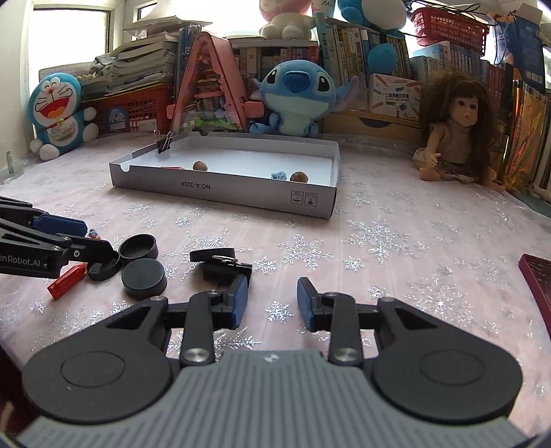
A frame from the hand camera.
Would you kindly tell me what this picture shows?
It shows a black robot gripper over a pale table with small dark items and a white tray, with toys, books and baskets behind them.
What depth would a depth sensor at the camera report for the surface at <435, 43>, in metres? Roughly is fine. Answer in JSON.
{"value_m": 0.43}
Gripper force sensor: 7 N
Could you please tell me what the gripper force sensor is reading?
The gripper force sensor is reading 7 N.
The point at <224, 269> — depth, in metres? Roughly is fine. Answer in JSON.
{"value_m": 0.16}
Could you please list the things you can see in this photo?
I can see a shallow white tray, several small black objects, a blue plush toy, a Doraemon toy, a brown-haired doll, books, baskets and a black gripper on a table.
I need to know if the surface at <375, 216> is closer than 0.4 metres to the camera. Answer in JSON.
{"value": true}
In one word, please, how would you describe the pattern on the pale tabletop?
Speckled
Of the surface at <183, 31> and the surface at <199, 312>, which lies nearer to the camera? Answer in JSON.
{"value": "surface at <199, 312>"}
